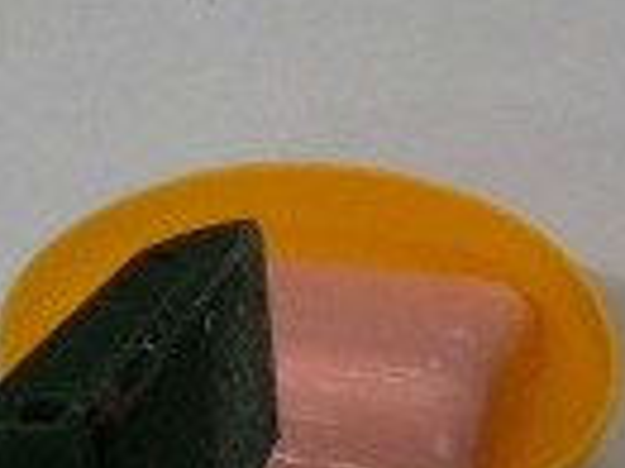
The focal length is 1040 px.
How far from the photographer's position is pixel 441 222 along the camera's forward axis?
0.205 m

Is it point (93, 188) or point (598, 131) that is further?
point (93, 188)

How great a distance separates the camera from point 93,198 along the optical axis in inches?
12.69

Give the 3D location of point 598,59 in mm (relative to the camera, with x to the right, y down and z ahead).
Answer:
(80, -49, 281)

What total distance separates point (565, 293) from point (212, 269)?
0.105m

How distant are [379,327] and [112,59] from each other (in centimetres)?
20.8

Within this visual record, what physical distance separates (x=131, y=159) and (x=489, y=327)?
17.3 centimetres

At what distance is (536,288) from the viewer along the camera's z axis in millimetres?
190

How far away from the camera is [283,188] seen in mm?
224

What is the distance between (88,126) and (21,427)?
28.0cm

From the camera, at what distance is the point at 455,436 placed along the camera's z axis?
15.8 cm

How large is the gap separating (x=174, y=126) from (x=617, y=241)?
145 millimetres

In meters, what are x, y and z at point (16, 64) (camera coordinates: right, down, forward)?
(-0.095, -0.056, 0.376)

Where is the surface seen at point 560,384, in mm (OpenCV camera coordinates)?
(45, 27, 183)

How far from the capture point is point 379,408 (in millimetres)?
162

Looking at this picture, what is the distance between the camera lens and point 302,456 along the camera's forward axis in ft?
0.552

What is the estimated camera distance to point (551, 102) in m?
0.278

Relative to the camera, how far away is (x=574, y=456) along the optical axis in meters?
0.160
